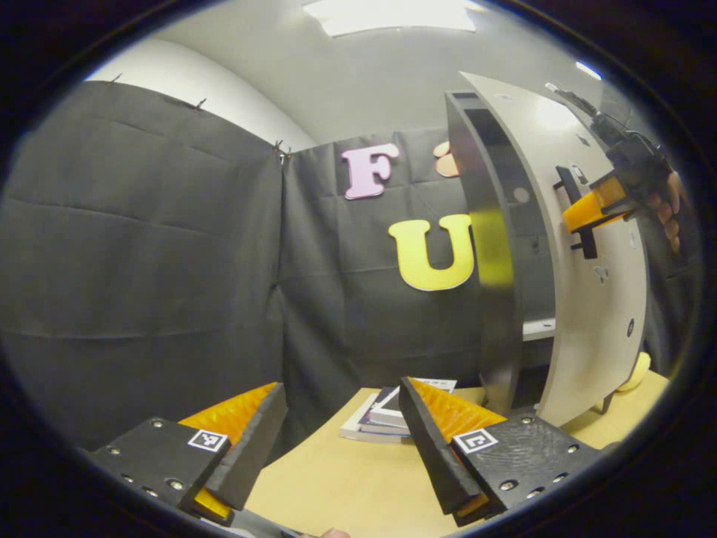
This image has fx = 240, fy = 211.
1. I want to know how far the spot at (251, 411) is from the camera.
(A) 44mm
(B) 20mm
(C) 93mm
(C) 93mm
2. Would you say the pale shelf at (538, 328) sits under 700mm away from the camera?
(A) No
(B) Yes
(B) Yes
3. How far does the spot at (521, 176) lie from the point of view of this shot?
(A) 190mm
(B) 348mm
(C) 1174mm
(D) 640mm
(D) 640mm
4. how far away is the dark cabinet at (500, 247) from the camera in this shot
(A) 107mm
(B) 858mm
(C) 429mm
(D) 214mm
(C) 429mm
